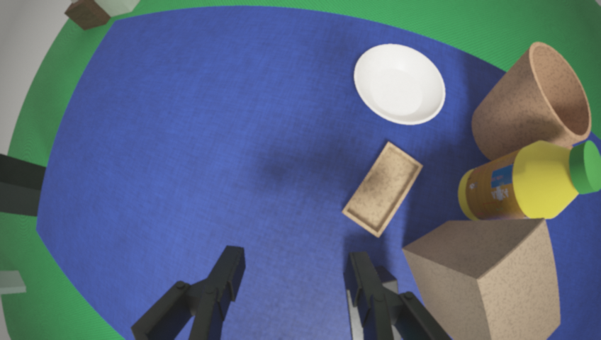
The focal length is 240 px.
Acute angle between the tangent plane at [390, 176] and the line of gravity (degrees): 90
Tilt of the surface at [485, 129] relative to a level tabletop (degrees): 84
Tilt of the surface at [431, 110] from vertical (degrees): 35
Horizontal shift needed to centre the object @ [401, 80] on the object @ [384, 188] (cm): 10.6
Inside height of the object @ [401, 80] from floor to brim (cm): 2.1
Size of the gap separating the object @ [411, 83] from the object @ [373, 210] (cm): 2.0
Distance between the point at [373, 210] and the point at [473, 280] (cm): 13.0
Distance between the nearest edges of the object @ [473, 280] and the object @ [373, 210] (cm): 2.8
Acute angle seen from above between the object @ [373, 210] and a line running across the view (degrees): 54
